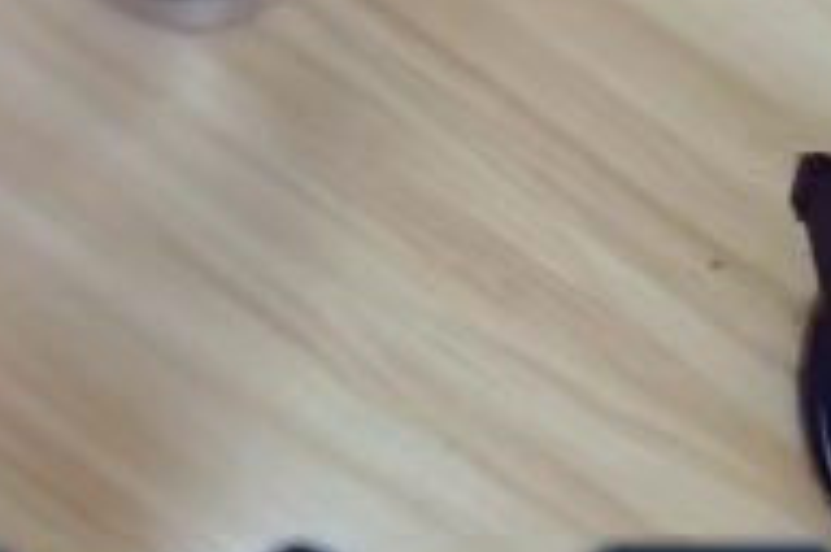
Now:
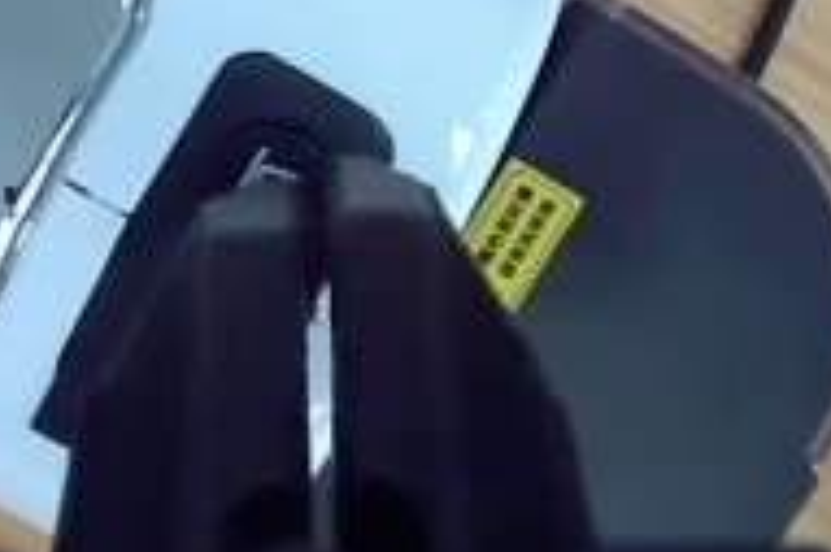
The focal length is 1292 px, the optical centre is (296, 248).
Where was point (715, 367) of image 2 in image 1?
out of view
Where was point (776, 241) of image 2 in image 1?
out of view
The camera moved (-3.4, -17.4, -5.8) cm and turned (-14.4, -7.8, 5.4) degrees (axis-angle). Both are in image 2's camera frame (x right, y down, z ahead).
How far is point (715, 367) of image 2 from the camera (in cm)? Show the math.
Match in image 1: out of view, so can't triangulate
Estimated depth ≈ 18.8 cm
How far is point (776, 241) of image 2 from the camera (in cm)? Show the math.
Match in image 1: out of view, so can't triangulate
Estimated depth ≈ 18.5 cm
